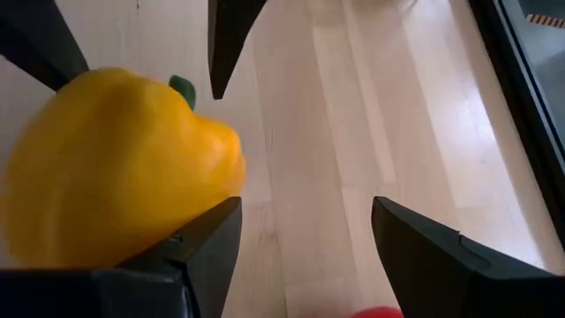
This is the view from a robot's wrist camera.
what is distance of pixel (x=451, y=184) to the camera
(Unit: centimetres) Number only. 22.0
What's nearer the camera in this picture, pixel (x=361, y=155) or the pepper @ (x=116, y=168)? pepper @ (x=116, y=168)
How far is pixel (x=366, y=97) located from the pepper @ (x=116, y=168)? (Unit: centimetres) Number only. 18.8
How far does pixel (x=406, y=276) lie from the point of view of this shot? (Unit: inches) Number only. 3.3
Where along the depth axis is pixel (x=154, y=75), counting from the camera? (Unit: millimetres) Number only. 177
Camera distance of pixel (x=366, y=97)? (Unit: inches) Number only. 8.7
